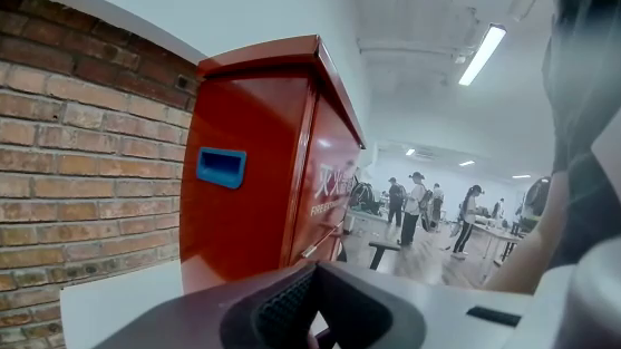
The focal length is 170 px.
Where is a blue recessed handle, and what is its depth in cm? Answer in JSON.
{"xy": [220, 167], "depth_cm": 16.8}
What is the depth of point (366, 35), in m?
1.730
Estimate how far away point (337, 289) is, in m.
0.083
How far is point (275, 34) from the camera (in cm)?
56.5
